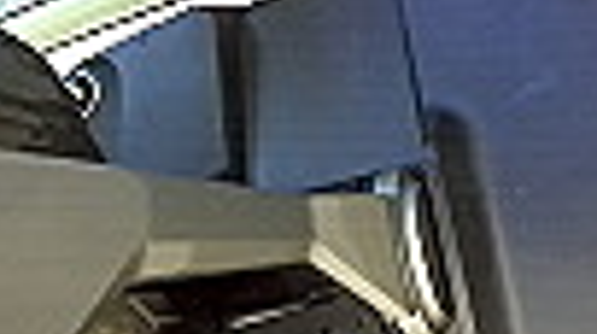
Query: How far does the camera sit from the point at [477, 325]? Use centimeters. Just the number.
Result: 33.7
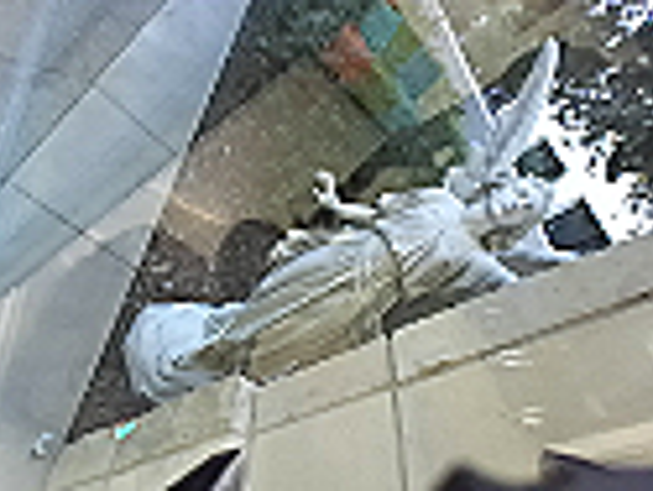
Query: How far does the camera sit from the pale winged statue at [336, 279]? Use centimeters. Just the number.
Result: 103.1
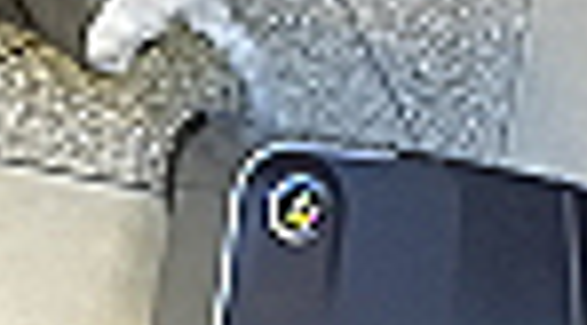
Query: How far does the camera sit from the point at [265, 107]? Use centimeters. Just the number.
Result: 90.7
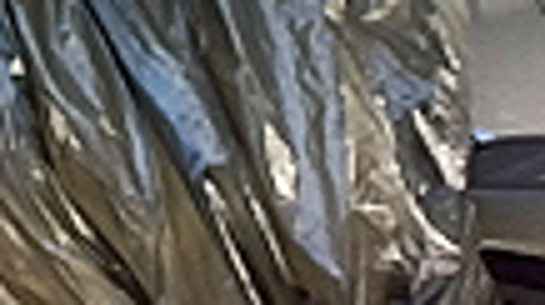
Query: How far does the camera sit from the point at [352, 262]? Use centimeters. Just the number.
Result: 12.6
